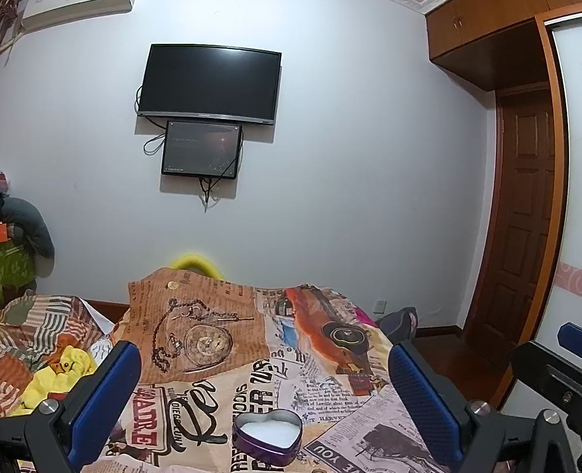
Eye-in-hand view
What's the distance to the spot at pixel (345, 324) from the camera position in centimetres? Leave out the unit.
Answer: 91.7
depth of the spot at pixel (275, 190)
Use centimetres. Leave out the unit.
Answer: 163.3
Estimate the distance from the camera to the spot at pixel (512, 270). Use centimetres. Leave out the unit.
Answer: 165.5
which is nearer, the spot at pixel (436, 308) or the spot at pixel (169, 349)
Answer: spot at pixel (169, 349)
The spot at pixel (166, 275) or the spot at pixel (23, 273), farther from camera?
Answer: spot at pixel (23, 273)
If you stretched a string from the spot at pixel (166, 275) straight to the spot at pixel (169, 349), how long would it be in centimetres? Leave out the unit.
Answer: 27.4
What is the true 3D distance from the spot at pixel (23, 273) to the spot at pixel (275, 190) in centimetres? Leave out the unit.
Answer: 157.0
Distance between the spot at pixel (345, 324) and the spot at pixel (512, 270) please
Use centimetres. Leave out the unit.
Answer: 158.6
